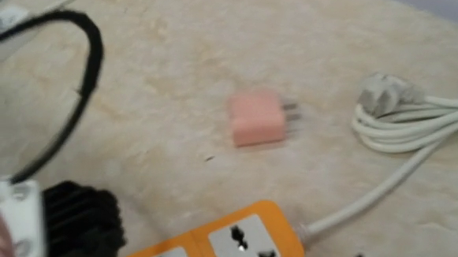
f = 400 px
Does the pink charger span more than 2 cm in width? Reply YES or NO.
Answer: YES
What is the camera-frame offset (left/right, up/down, forward/back) of the orange power strip at pixel (253, 240) relative to the pink charger at pixel (256, 111)?
Answer: left by 0.3 cm, down by 7.3 cm and back by 8.1 cm
